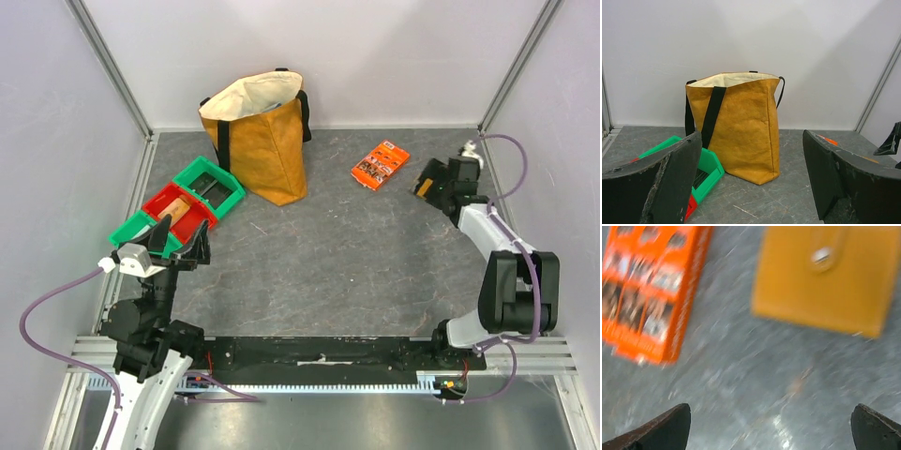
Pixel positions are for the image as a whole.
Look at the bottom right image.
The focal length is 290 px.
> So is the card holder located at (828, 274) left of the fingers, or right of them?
Right
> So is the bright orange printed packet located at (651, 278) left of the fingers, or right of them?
Left
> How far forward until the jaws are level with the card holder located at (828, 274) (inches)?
4.4 in
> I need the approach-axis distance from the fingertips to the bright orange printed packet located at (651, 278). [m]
0.158 m
